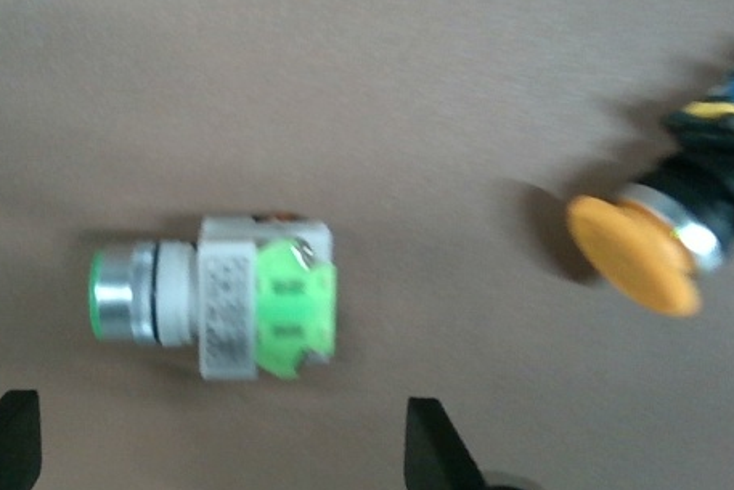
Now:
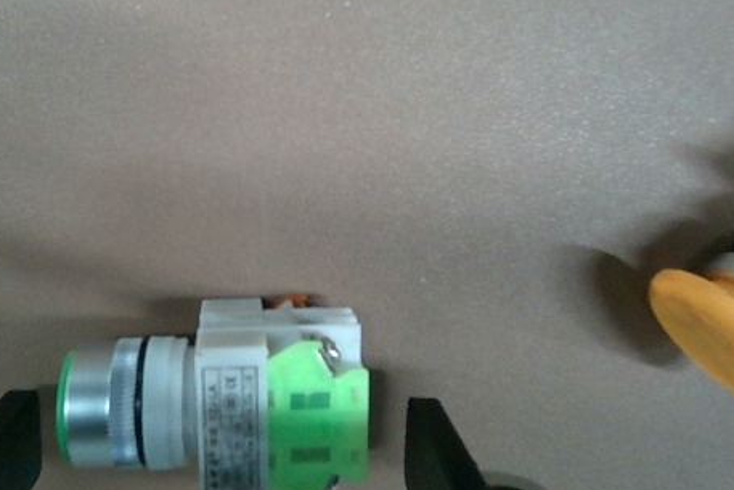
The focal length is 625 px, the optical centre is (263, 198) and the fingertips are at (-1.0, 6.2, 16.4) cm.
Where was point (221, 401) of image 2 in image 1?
[220, 286]
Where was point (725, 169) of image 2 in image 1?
[635, 119]
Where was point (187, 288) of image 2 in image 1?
[191, 206]
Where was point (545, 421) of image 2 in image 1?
[484, 327]
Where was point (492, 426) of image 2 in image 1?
[441, 331]
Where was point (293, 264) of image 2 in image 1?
[279, 187]
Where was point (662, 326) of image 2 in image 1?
[577, 245]
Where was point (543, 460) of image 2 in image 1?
[484, 361]
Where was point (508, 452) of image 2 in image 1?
[454, 353]
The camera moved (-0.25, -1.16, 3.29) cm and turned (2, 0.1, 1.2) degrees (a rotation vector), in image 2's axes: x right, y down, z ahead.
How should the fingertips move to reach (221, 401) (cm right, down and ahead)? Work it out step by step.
Match in image 1: (220, 286)
Lens distortion: small
Without the rotation = (220, 286) rotated by (-2, -0.1, -1.2) degrees = (221, 309)
Parallax in y = 309 - 401 = -92 px
Pixels from centre = 309 - 198 = 111 px
Depth = (focal length · move down - pixels from centre · move ahead) / parallax = (625 · (-1.16) - 111 · 3.29) / (-92) = (-725 - 365.19) / (-92) = -1090.19 / (-92) = 11.8 cm
Right of the camera = (x - centre x) · depth / focal length = (221 - 263) · 11.8 / 625 = -0.8 cm
Down from the camera = (y - centre y) · depth / focal length = (401 - 198) · 11.8 / 625 = 3.8 cm
Offset = (right, down, depth) - fingertips = (-0.8, 3.8, 11.8) - (-1.0, 6.2, 16.4) = (0.2, -2.4, -4.6) cm
Is that point where the fingertips would close? no
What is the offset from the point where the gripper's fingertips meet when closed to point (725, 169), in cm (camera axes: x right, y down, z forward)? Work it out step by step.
Match in image 1: (635, 119)
Lens distortion: small
Without the rotation = (635, 119) rotated by (-2, -0.1, -1.2) degrees = (631, 133)
Parallax in x = 631 - 725 = -94 px
Pixels from centre = 631 - 263 = 368 px
Depth = (focal length · move right - pixels from centre · move ahead) / parallax = (625 · (-0.25) - 368 · 3.29) / (-94) = (-156.25 - 1210.72) / (-94) = -1366.97 / (-94) = 14.5 cm
Right of the camera = (x - centre x) · depth / focal length = (725 - 263) · 14.5 / 625 = 10.7 cm
Down from the camera = (y - centre y) · depth / focal length = (169 - 198) · 14.5 / 625 = -0.7 cm
Offset = (right, down, depth) - fingertips = (10.7, -0.7, 14.5) - (-1.0, 6.2, 16.4) = (11.7, -6.9, -1.9) cm
Is that point where the fingertips would close? no
